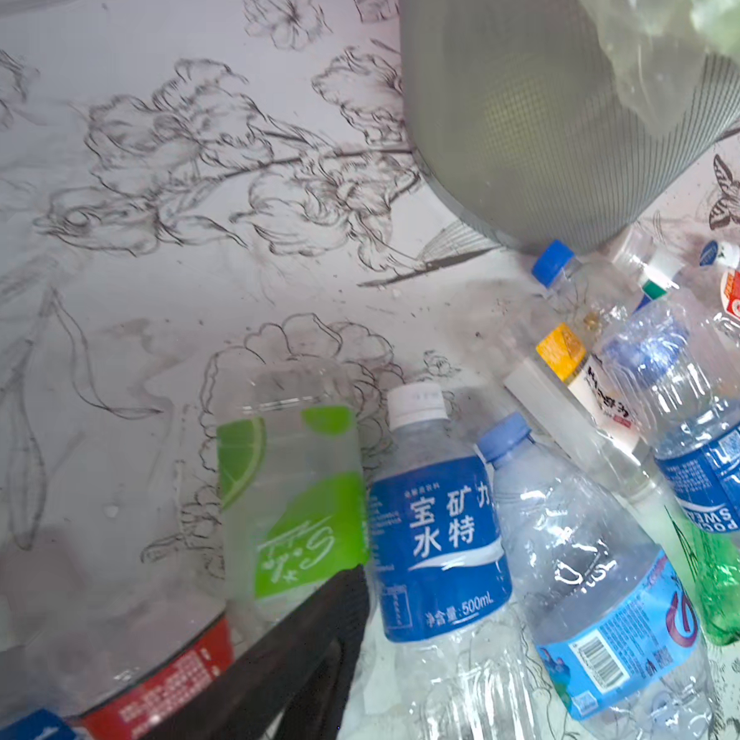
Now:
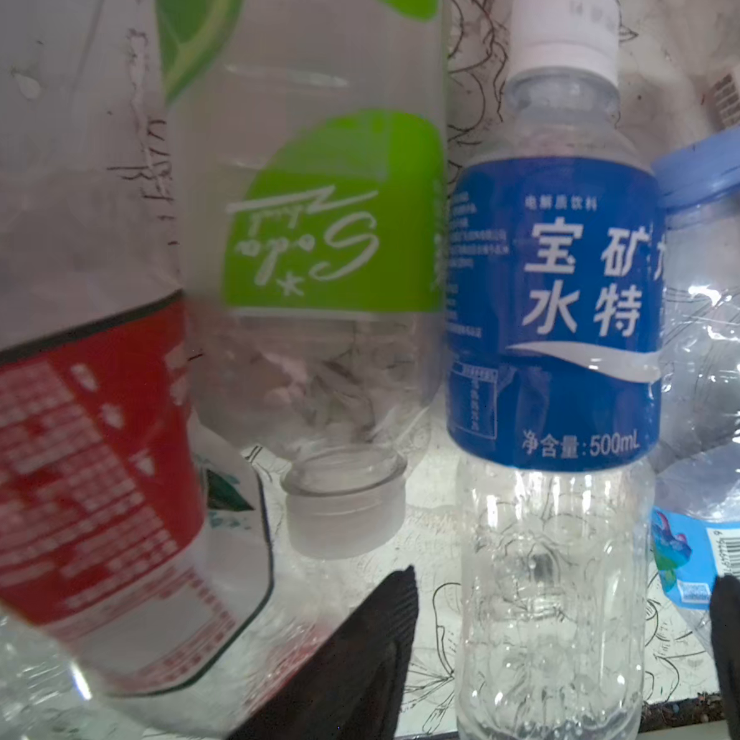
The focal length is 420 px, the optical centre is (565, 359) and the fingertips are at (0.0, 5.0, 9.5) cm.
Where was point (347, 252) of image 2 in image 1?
[318, 549]
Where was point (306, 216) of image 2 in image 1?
[296, 539]
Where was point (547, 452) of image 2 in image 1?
[440, 621]
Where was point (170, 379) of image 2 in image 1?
[232, 647]
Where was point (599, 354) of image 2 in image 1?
[457, 556]
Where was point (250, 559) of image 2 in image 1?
out of view
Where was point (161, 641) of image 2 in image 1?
out of view
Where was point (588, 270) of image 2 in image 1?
[441, 517]
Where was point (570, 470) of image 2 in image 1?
[456, 629]
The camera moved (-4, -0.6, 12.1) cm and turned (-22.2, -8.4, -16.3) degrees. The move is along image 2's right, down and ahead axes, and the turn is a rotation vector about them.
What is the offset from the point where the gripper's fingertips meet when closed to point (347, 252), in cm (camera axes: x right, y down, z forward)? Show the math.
Same point in image 1: (318, 549)
Lens distortion: small, but non-square pixels can throw off triangulation
Depth ≈ 9.2 cm
Right of the camera = (x - centre x) * depth / focal length = (347 - 565) * 9.2 / 420 = -4.8 cm
Down from the camera = (y - centre y) * depth / focal length = (252 - 359) * 9.2 / 420 = -2.3 cm
Offset = (right, down, depth) - fingertips = (-4.8, -2.3, 9.2) - (0.0, 5.0, 9.5) = (-4.8, -7.3, -0.3) cm
If I closed now, would that point be between the fingertips? no
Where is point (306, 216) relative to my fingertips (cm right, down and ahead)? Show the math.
Same point in image 1: (296, 539)
Lens distortion: small, but non-square pixels can throw off triangulation
Depth ≈ 8.8 cm
Right of the camera ≈ -5.4 cm
Down from the camera ≈ -2.8 cm
Offset = (right, down, depth) - fingertips = (-5.4, -2.8, 8.8) - (0.0, 5.0, 9.5) = (-5.4, -7.8, -0.7) cm
If I closed now, would that point be between the fingertips? no
